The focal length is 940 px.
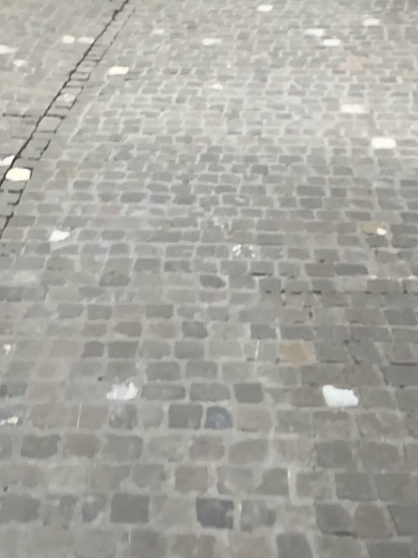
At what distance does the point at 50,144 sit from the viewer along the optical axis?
400 cm

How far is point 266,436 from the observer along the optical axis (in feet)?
7.69

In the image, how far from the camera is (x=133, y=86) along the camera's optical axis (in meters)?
4.61

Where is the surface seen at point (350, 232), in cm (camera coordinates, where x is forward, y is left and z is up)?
(337, -50, 17)

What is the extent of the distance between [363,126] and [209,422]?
2.24 meters

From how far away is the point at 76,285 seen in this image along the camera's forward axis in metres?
3.00

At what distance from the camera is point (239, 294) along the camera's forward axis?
297cm

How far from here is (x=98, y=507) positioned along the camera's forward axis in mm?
2106

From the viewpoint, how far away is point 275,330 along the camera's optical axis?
110 inches

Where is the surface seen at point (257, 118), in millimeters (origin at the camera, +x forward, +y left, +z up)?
(4303, -227, 743)

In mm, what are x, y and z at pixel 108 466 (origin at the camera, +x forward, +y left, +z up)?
(2224, 238, -437)

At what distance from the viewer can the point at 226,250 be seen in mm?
3226

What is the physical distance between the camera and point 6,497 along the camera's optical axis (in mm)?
2117
